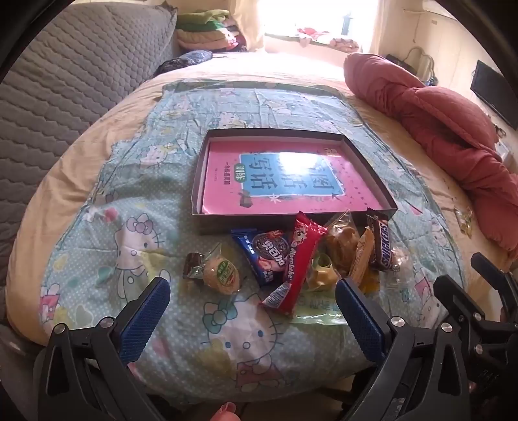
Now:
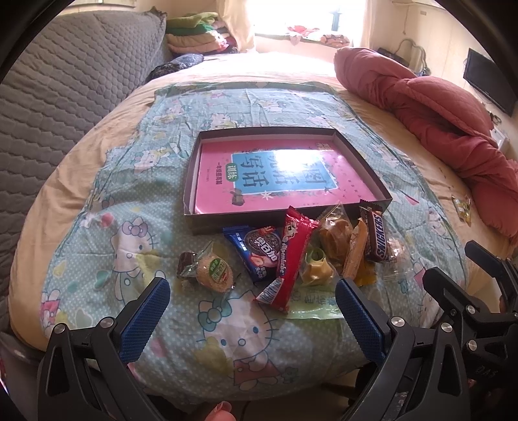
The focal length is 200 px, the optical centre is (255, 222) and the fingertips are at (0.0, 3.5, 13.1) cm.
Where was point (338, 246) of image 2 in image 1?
[344, 253]
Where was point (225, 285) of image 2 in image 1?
[232, 288]
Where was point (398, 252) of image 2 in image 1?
[401, 261]
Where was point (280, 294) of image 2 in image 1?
[287, 299]
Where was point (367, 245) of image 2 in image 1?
[372, 254]
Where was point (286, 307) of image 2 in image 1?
[292, 311]
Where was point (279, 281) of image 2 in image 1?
[287, 286]
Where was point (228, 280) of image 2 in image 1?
[235, 283]
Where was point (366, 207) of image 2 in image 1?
[373, 216]
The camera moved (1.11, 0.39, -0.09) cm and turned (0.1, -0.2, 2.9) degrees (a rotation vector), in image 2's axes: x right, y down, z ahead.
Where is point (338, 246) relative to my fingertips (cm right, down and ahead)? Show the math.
Match in image 1: (344, 253)
Lens distortion: small
Without the rotation = (344, 253) rotated by (-0.1, 0.2, -2.9) degrees = (346, 249)
Disparity in x = 346 - 338 = 8 px, too small to triangulate
Estimated depth ≈ 21.8 cm
Right of the camera ≈ 9.7 cm
Down from the camera ≈ 2.8 cm
Offset = (right, down, depth) - fingertips = (9.7, 2.8, 21.8) - (0.0, 3.5, 13.1) = (9.7, -0.7, 8.7) cm
Between the fingers? no
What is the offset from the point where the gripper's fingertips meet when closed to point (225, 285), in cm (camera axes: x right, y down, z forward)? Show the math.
Match in image 1: (232, 288)
Lens distortion: small
Without the rotation = (232, 288) rotated by (-0.1, 0.2, -2.9) degrees = (236, 289)
Disparity in x = 236 - 225 = 11 px
Pixels from centre = 236 - 255 = -19 px
Depth = (focal length · move right - pixels from centre · move ahead) / disparity = (200 · 1.11 - (-19) · (-0.09)) / 11 = (222 - 1.71) / 11 = 220.29 / 11 = 20.0 cm
Right of the camera ≈ -3.1 cm
Down from the camera ≈ 6.6 cm
Offset = (right, down, depth) - fingertips = (-3.1, 6.6, 20.0) - (0.0, 3.5, 13.1) = (-3.1, 3.1, 6.9) cm
Between the fingers? no
